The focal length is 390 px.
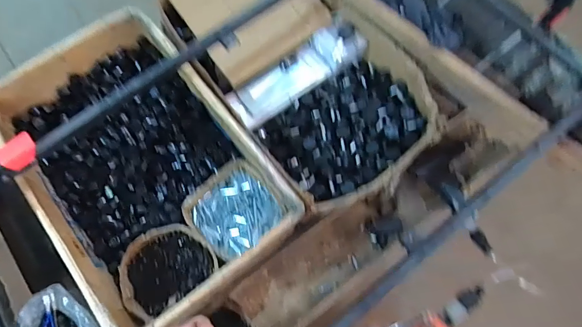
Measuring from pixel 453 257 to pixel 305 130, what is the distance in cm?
36.7

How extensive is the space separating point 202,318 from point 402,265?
0.939ft

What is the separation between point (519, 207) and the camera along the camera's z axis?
54.52 inches

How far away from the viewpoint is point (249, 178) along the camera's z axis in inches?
29.40

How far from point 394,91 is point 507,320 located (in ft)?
2.535

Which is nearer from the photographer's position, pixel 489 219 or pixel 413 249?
pixel 413 249

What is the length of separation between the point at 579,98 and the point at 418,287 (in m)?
0.441

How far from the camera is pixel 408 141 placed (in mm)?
758

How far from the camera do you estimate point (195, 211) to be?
0.729 metres

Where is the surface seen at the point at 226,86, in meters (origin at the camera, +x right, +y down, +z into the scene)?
(-0.134, -0.159, 0.783)

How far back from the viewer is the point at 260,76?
80.8 centimetres

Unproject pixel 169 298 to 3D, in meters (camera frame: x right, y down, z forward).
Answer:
(-0.213, 0.234, 0.664)

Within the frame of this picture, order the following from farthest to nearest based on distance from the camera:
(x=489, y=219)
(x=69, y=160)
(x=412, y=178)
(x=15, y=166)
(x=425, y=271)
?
(x=489, y=219) → (x=412, y=178) → (x=425, y=271) → (x=69, y=160) → (x=15, y=166)

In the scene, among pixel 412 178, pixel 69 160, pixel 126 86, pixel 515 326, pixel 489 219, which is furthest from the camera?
pixel 489 219

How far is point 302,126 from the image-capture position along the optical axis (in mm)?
779

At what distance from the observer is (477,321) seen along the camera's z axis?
49.29 inches

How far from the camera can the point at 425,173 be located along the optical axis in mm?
884

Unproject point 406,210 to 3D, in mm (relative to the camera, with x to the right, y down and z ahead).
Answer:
(241, 98, 871)

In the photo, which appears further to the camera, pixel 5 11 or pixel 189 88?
pixel 5 11

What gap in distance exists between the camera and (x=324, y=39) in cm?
82.3

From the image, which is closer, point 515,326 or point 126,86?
point 126,86

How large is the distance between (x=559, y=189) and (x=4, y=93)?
138.8cm

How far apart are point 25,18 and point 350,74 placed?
1.674m
